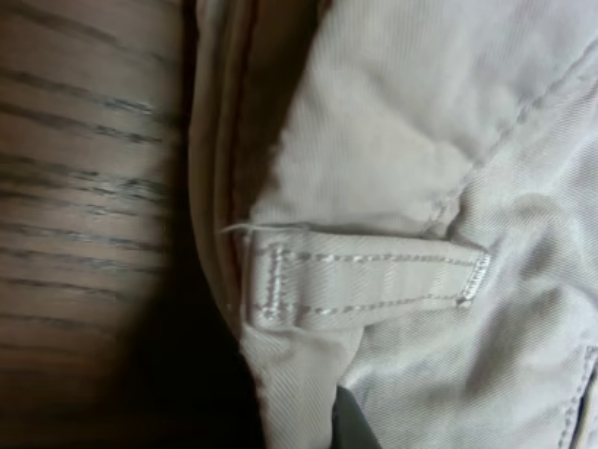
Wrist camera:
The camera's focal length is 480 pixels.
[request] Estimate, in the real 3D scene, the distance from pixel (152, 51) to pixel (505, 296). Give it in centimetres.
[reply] roughly 10.6 cm
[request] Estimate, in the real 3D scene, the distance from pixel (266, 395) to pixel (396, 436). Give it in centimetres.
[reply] roughly 5.7 cm
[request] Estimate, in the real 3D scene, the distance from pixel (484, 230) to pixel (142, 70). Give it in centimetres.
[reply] roughly 8.8 cm
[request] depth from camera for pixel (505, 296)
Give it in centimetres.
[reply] roughly 12.8 cm
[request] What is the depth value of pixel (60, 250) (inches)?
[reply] roughly 2.8 in
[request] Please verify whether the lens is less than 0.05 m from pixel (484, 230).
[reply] no
